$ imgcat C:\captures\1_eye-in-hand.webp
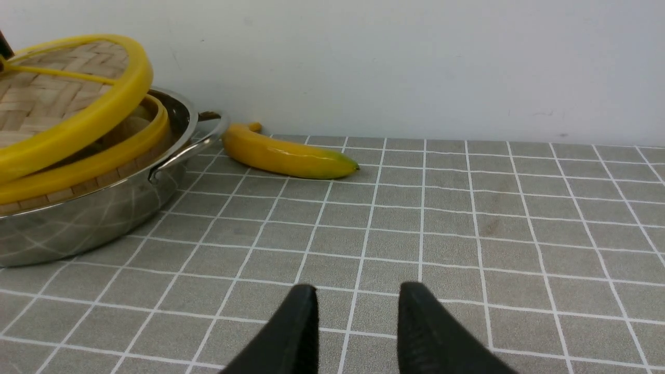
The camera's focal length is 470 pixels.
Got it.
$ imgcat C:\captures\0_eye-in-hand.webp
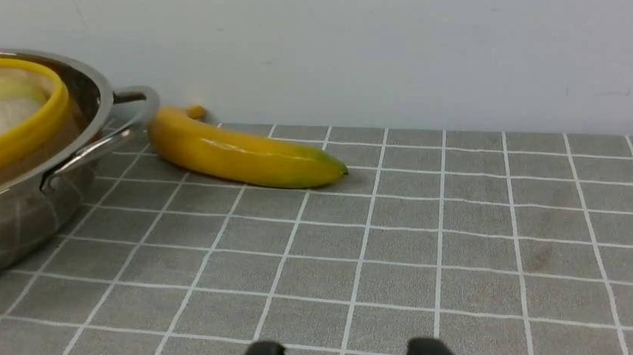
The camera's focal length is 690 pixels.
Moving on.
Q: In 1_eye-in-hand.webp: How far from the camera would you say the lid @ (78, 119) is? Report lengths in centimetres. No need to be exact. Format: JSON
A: {"value_cm": 36}
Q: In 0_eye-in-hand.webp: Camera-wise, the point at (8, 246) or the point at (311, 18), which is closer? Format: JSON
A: {"value": "point at (8, 246)"}
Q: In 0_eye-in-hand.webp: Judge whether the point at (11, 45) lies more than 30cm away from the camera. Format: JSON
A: {"value": true}
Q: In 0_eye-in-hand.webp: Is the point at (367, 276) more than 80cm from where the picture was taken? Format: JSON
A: {"value": false}
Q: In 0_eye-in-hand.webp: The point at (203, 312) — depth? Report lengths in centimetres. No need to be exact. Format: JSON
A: {"value_cm": 39}
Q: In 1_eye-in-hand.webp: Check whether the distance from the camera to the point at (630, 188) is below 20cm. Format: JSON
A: {"value": false}
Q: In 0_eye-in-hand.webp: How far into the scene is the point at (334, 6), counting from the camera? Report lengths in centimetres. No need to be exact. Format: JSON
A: {"value_cm": 55}
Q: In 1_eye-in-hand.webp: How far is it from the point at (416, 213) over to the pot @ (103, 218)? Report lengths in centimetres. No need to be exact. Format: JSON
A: {"value_cm": 27}
